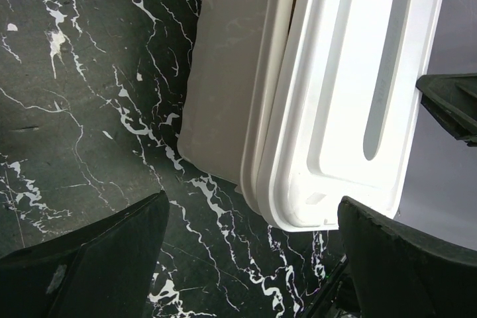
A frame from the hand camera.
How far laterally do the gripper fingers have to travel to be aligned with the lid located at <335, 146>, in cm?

The arm's lateral step to align the jaws with the lid located at <335, 146> is 5.8 cm to the right.

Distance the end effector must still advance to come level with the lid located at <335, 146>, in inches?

Projected onto the approach axis, the distance from the fingertips to the lid located at <335, 146> comes to 2.1 in.

